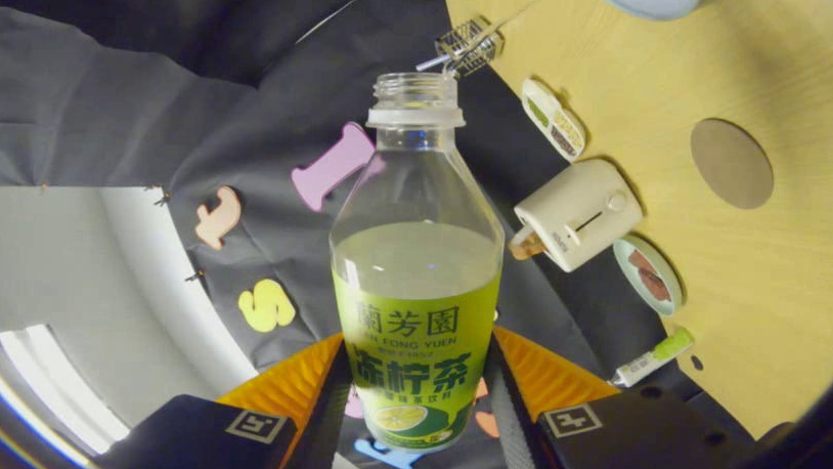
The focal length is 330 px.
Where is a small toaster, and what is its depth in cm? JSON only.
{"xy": [577, 212], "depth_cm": 48.7}
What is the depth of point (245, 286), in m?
1.05
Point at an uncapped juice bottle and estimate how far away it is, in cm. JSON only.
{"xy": [415, 270], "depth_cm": 9.1}
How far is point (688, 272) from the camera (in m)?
0.44
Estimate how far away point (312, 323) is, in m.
0.97
